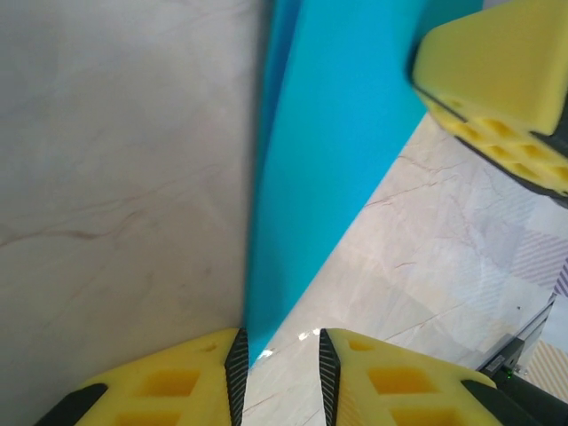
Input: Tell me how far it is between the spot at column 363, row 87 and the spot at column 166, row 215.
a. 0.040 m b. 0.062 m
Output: b
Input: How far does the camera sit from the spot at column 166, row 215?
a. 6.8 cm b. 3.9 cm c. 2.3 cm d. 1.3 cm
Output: a
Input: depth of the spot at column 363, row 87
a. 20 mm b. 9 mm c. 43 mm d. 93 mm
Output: d
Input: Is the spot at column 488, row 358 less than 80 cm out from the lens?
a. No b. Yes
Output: b
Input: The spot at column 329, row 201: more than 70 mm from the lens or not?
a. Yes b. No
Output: a
